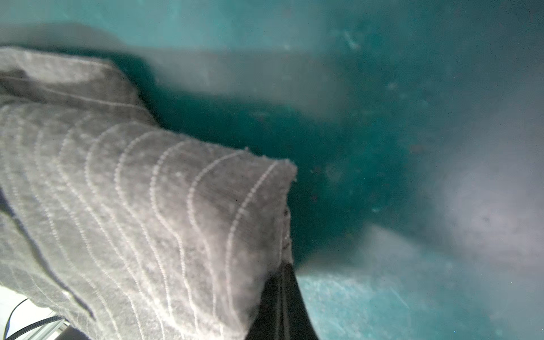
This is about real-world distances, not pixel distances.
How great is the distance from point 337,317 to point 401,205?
0.08 meters

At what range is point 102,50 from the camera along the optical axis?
69 millimetres

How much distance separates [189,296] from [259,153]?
76mm

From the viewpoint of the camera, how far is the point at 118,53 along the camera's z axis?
68 mm

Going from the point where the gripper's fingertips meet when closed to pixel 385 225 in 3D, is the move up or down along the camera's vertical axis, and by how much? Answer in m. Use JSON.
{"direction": "up", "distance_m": 0.031}

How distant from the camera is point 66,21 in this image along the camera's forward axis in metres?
0.07

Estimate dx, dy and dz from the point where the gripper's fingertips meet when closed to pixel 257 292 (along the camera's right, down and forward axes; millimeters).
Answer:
(-5, -6, -23)

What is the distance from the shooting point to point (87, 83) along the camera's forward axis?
7.3 centimetres

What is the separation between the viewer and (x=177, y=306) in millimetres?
102

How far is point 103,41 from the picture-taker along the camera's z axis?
6.8 cm

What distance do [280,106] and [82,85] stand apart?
7.9 centimetres

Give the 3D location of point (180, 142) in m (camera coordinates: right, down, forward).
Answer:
(-0.035, -0.008, 0.071)

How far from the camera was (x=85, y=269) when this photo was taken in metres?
0.12

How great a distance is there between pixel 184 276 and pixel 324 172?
0.252 ft

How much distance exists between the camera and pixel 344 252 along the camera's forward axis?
7.9 centimetres

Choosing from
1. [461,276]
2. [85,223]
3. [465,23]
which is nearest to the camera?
[465,23]

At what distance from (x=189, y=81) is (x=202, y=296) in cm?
8.7

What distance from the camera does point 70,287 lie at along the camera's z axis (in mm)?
131

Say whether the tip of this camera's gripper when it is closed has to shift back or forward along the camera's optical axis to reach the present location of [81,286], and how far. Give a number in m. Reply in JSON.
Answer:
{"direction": "forward", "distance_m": 0.033}

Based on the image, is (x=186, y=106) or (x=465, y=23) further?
(x=186, y=106)

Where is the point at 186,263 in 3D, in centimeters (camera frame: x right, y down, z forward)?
(-3.8, 3.9, 8.1)

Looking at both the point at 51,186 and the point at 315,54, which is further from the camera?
the point at 51,186

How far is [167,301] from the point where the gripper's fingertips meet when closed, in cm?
6.0

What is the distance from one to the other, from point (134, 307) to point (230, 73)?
15.1 cm

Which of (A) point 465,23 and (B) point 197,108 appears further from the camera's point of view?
(B) point 197,108

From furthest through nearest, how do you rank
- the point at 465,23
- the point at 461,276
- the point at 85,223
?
the point at 85,223
the point at 461,276
the point at 465,23

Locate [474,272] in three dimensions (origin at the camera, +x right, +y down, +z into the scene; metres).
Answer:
(0.067, 0.034, 0.064)
